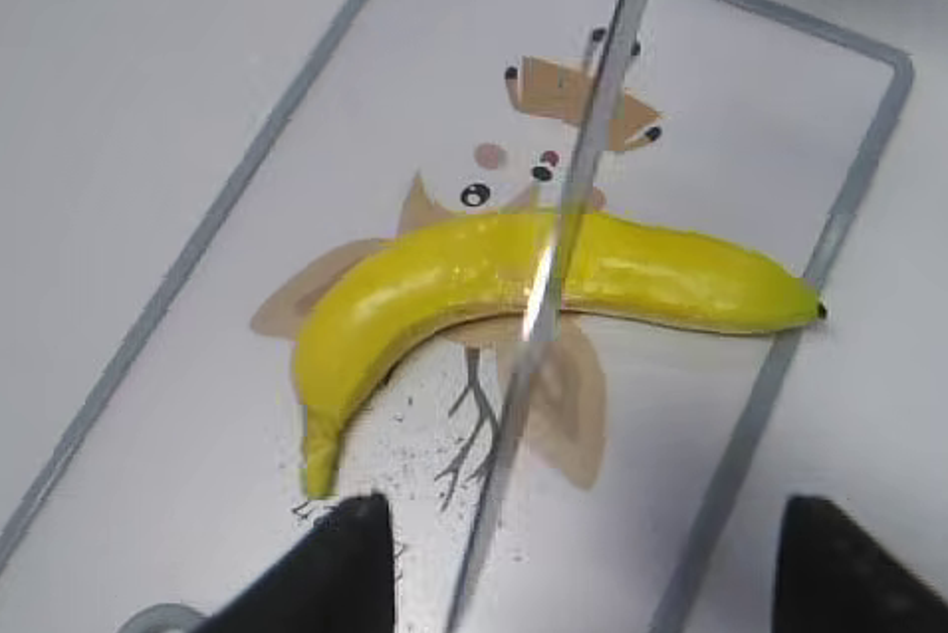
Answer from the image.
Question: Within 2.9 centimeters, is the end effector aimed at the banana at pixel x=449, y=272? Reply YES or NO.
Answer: NO

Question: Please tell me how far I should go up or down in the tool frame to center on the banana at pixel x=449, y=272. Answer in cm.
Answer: down by 3.1 centimeters

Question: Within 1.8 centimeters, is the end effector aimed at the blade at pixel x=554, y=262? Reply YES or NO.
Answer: NO

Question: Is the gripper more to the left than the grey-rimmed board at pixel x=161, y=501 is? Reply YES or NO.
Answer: NO

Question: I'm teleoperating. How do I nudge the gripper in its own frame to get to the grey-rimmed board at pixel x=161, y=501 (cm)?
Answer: left by 14.6 centimeters; down by 11.1 centimeters; forward by 19.8 centimeters

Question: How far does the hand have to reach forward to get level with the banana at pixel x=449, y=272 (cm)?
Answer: roughly 21.2 centimeters

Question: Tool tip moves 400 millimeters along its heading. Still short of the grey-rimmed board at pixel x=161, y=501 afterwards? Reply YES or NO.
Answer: NO

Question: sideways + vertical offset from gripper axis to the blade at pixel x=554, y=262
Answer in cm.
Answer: left by 0.8 centimeters; down by 2.8 centimeters

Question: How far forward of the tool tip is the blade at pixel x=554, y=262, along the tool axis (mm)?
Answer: roughly 214 millimeters

